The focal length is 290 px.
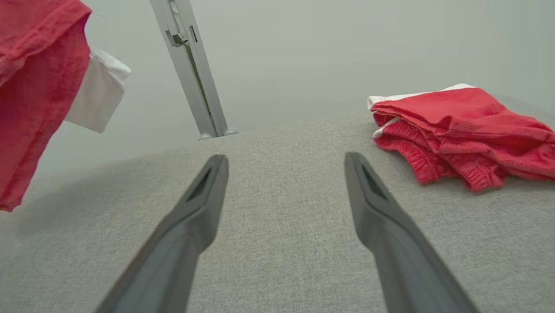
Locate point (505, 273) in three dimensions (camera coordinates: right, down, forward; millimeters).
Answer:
(151, 77, 194)

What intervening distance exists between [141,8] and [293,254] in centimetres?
61.9

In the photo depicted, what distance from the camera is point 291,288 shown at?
21.3cm

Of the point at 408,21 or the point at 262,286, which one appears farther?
the point at 408,21

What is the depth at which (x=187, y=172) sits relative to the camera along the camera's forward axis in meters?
0.364

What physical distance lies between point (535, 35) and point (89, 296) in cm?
94.9

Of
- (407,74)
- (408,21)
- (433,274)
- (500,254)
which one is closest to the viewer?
(433,274)

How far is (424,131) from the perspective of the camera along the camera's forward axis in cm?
25.4

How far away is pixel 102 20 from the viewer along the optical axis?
0.612m

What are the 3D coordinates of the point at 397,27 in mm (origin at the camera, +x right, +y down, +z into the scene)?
(270, -288, 638)

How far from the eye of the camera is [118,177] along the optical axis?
0.386 m

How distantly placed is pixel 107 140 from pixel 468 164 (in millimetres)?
806

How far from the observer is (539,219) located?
222mm

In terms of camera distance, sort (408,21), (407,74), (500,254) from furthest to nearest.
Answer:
(407,74), (408,21), (500,254)

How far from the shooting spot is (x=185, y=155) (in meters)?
0.404

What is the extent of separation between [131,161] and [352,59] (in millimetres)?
518

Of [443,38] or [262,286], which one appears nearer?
[262,286]

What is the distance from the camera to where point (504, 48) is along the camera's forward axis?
66.8 centimetres

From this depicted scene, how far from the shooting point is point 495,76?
70.3cm

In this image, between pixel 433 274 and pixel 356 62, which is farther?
pixel 356 62

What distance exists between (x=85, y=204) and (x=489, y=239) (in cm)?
40.5

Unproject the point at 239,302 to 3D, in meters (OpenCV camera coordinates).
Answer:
(-0.027, 0.102, 0.211)

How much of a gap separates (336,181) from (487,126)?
0.139 metres
